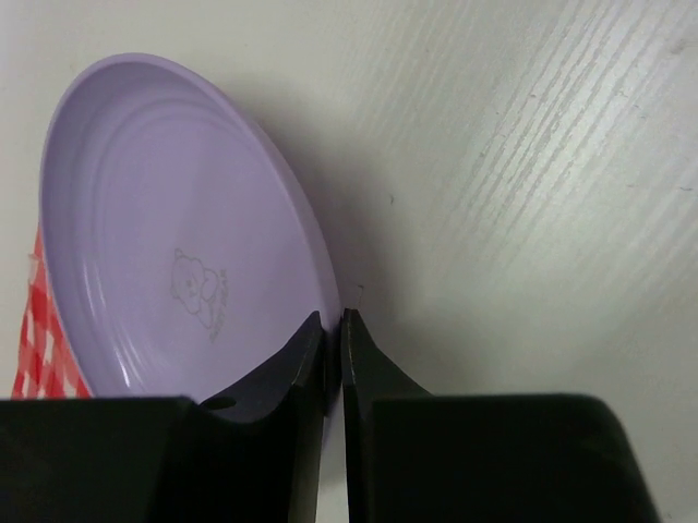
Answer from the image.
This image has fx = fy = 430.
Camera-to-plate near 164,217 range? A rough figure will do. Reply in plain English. The depth is 0.20 m.
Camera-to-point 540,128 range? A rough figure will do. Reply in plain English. The depth is 0.13 m.
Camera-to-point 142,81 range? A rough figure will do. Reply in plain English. The depth is 0.17 m.
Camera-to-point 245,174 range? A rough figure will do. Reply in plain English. The depth is 0.17 m.
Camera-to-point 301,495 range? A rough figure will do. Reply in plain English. The depth is 0.06 m.
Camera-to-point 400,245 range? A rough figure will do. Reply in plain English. The depth is 0.16 m.
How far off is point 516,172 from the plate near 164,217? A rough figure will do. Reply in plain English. They're about 0.16 m apart.
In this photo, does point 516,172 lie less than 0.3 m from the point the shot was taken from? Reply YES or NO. YES.
